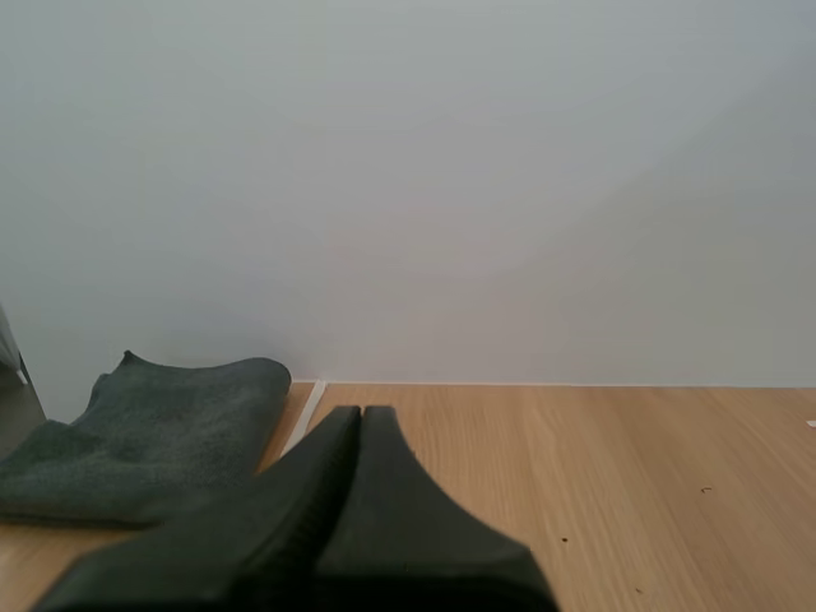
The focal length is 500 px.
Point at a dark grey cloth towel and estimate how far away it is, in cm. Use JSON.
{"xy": [154, 432], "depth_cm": 40.0}
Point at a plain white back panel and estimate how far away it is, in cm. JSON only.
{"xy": [446, 191], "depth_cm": 43.9}
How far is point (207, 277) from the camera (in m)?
0.49
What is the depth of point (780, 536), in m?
0.31
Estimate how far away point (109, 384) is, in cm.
44.8
